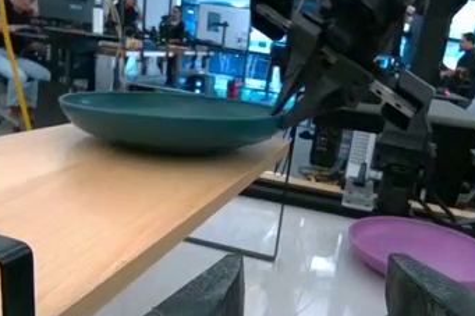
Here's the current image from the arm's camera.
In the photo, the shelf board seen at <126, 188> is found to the left of the gripper.
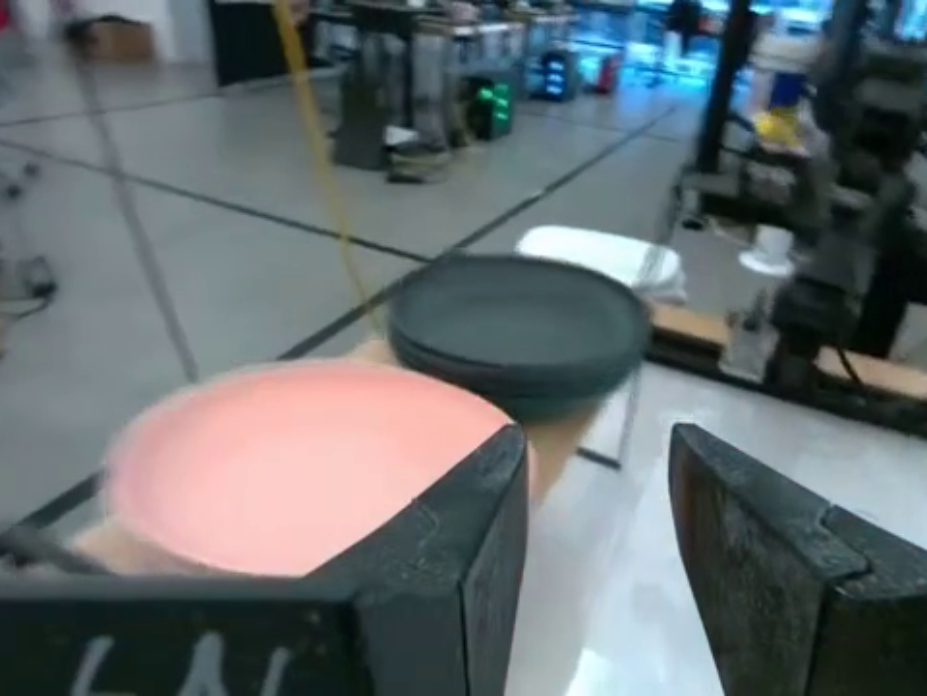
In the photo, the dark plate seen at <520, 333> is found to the left of the gripper.
